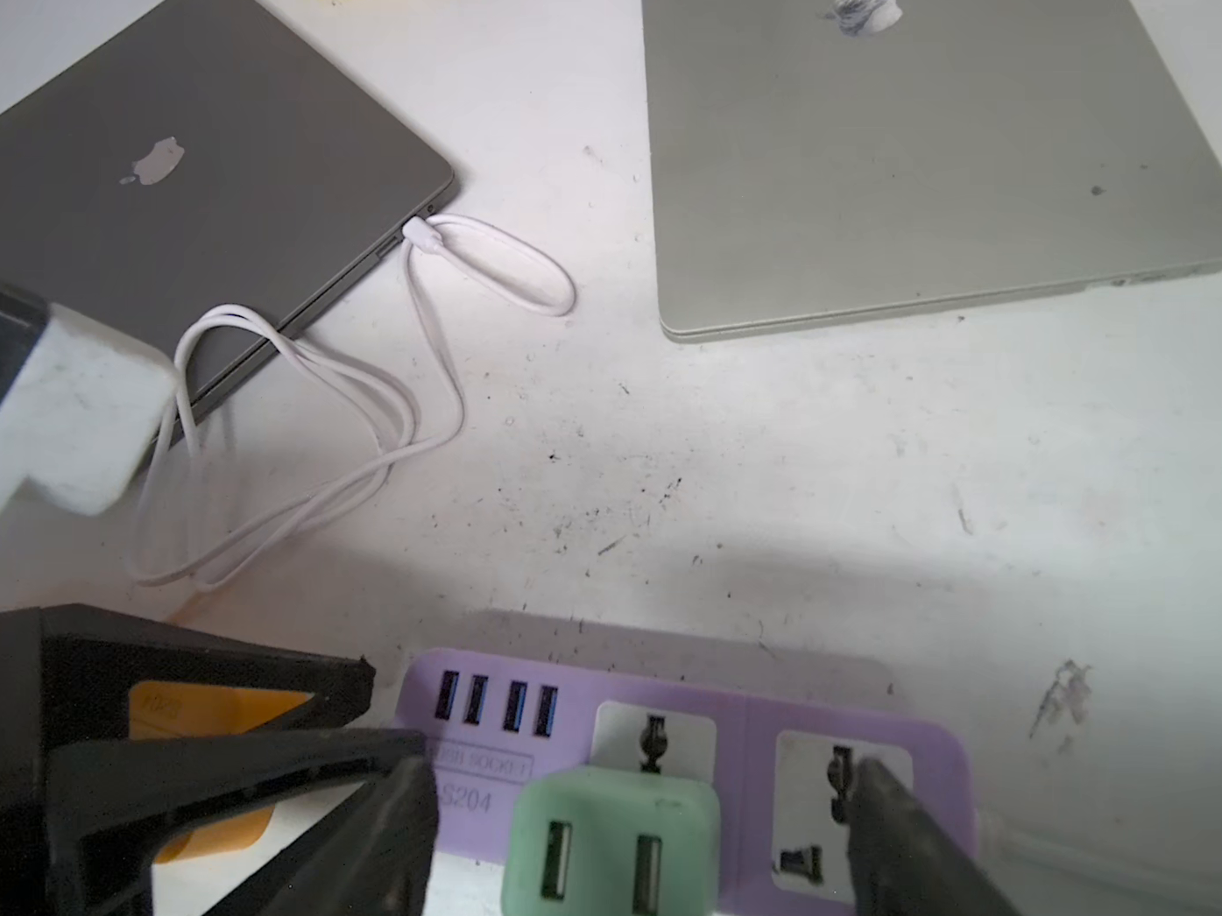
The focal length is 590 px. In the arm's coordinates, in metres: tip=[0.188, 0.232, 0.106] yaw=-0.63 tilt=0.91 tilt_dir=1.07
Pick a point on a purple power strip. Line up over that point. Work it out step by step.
Purple power strip: at (701, 702)
Where the gripper would land: (659, 781)
Error right in the image ≈ 0.008 m
Error up in the image ≈ 0.017 m
Image right, in the arm's axes = (cos(yaw), sin(yaw)) = (cos(-0.63), sin(-0.63)) = (0.808, -0.589)
Image up, in the arm's axes = (-sin(yaw), cos(yaw)) = (0.589, 0.808)
Move = error right × image right + error up × image up = 0.008 × (0.808, -0.589) + 0.017 × (0.589, 0.808) = (0.016, 0.009) m
Target = tip + move = (0.188, 0.232) + (0.016, 0.009) = (0.204, 0.241) m
Length of the move = √(0.016² + 0.009²) = 0.018 m
Lined up before moving (within 0.02 m)? 0.018 < 0.02, so yes
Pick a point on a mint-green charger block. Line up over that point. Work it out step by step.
Mint-green charger block: at (611, 862)
Where the gripper would land: (659, 781)
Error right in the image ≈ -0.009 m
Error up in the image ≈ -0.013 m
Image right, in the arm's axes = (cos(yaw), sin(yaw)) = (cos(-0.63), sin(-0.63)) = (0.808, -0.589)
Image up, in the arm's axes = (-sin(yaw), cos(yaw)) = (0.589, 0.808)
Move = error right × image right + error up × image up = -0.009 × (0.808, -0.589) + (-0.013) × (0.589, 0.808) = (-0.015, -0.005) m
Target = tip + move = (0.188, 0.232) + (-0.015, -0.005) = (0.173, 0.227) m
Length of the move = √((-0.015)² + (-0.005)²) = 0.016 m
Lined up before moving (within 0.02 m)? 0.016 < 0.02, so yes
